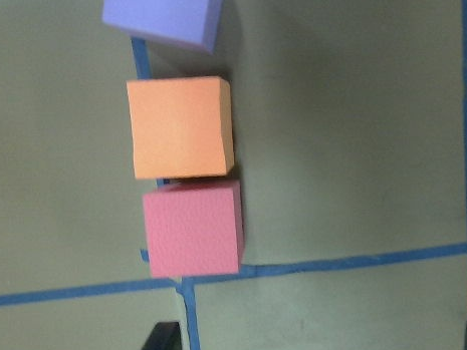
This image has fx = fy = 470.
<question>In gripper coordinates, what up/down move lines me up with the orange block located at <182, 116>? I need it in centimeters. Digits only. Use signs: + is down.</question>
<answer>-7.0</answer>
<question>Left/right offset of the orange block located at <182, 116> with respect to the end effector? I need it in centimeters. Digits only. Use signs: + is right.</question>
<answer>-8.3</answer>
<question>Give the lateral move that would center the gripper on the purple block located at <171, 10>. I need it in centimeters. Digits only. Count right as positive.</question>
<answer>-8.5</answer>
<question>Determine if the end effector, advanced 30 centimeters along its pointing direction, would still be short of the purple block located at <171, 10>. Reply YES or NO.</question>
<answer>NO</answer>
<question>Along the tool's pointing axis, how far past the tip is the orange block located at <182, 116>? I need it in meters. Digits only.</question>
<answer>0.154</answer>
